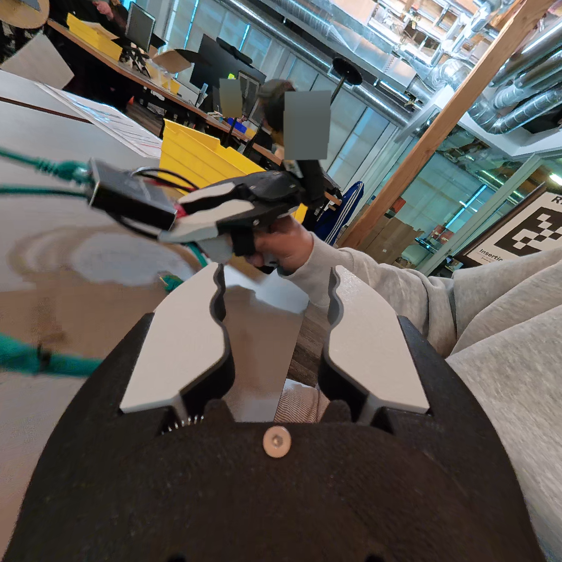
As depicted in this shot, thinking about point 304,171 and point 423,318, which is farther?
point 423,318

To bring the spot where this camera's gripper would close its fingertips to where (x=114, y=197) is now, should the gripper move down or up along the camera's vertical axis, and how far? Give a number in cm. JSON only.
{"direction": "up", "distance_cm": 5.2}

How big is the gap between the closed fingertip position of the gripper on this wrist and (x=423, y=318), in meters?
0.307

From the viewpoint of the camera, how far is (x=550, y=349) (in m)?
0.207

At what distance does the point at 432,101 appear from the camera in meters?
3.556

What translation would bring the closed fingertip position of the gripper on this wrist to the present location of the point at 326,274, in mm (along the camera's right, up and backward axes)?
(62, 0, -167)

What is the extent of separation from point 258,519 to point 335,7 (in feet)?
17.934

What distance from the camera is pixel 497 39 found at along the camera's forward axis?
2064 millimetres

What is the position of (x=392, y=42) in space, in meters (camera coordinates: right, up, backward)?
(1.625, 3.479, -3.440)

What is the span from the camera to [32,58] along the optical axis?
1758 mm

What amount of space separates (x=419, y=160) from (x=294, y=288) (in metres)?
2.757

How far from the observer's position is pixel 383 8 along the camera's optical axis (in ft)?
11.078

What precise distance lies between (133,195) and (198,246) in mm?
77

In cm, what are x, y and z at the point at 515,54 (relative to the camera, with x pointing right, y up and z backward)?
(205.6, 198.2, -206.7)

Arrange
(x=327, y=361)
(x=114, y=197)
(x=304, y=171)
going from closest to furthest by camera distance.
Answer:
1. (x=327, y=361)
2. (x=114, y=197)
3. (x=304, y=171)

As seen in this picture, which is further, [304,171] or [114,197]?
[304,171]

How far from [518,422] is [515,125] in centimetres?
426.1

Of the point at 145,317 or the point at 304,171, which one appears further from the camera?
the point at 304,171

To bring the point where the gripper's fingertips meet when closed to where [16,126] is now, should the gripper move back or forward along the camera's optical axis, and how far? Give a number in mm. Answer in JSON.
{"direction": "forward", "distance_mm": 190}

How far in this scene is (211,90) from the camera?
4031 millimetres

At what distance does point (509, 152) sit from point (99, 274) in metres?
4.938

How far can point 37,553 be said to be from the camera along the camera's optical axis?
0.040 m

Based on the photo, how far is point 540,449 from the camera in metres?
0.173

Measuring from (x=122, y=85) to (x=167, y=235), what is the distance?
2894 millimetres

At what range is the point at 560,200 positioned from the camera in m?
0.641

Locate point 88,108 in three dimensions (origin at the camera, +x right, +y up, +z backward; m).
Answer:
(-0.464, 0.416, -0.569)

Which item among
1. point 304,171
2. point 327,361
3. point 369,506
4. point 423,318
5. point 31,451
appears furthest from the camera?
point 423,318
